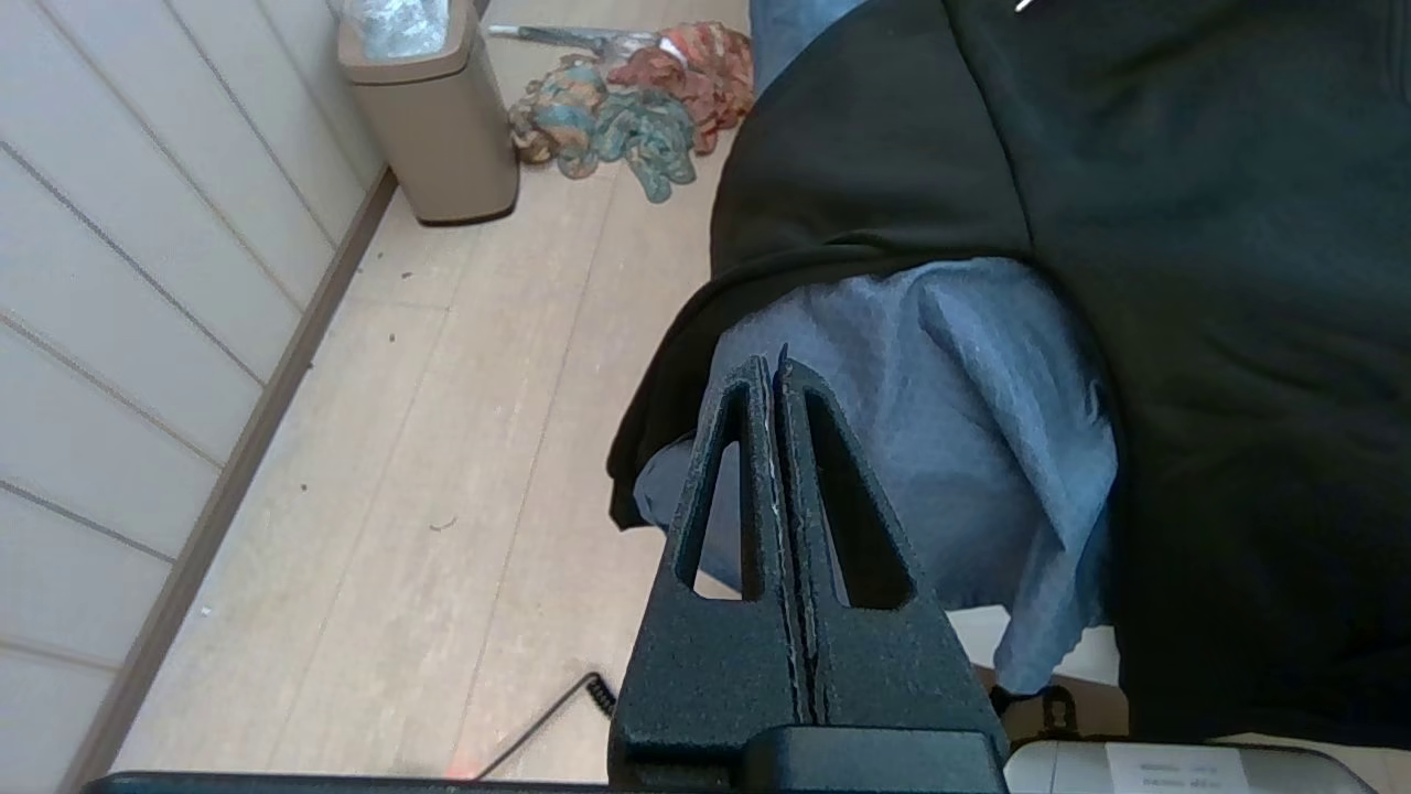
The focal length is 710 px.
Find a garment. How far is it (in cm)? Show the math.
Position in the image: (938, 345)
Endpoints: (830, 284), (1102, 568)
Size in the image = √((1102 - 830)² + (568 - 284)²) = 393 px
Physical size ≈ 19.8 cm
Distance from the camera = focal length × physical size / size in the image = 710 × 19.8 / 393 = 35.8 cm
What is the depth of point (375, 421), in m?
1.02
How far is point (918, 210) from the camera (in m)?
0.36
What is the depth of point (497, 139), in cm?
115.0
